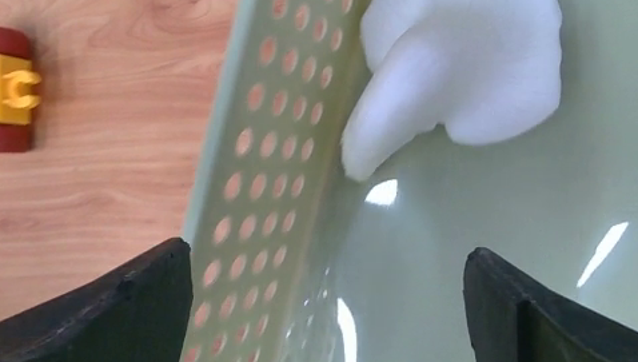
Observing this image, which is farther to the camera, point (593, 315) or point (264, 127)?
point (264, 127)

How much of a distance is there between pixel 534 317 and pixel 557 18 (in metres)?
0.146

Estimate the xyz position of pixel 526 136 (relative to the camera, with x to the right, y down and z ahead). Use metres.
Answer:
(0.080, -0.017, 0.217)

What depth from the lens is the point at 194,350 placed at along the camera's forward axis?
7.59 inches

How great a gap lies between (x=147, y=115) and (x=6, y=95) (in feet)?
0.223

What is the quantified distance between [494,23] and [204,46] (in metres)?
0.134

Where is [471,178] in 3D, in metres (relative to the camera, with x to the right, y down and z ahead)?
(0.061, -0.001, 0.224)

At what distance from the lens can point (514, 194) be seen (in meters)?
0.219

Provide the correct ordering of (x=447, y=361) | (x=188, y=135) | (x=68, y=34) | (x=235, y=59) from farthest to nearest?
1. (x=68, y=34)
2. (x=188, y=135)
3. (x=447, y=361)
4. (x=235, y=59)

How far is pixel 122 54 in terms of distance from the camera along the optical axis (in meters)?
0.286

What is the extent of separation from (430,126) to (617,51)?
74 millimetres

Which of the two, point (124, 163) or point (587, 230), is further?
point (124, 163)

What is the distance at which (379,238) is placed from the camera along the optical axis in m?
0.238

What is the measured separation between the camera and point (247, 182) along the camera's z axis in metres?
0.192

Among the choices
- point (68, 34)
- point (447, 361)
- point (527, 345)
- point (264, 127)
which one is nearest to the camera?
point (527, 345)

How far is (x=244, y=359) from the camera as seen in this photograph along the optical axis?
229 mm

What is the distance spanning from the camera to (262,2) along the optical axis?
171 mm

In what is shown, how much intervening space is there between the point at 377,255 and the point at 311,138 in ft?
0.186

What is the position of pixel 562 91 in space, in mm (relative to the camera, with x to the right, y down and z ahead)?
(92, -34, 212)

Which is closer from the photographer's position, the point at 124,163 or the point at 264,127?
the point at 264,127

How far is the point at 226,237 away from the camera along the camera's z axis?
191 millimetres

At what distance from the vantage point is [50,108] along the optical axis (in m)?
0.302

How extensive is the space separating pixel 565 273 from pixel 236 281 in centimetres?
12.3
